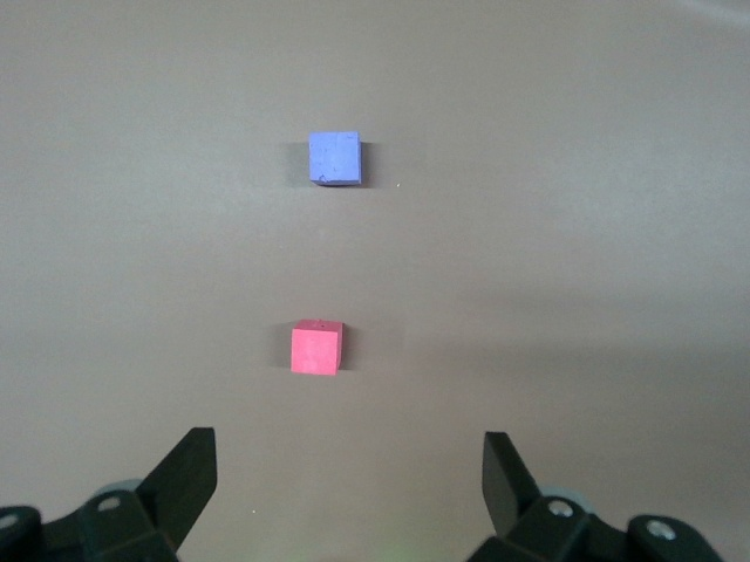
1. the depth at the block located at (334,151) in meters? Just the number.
0.561
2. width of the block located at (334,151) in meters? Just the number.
0.062
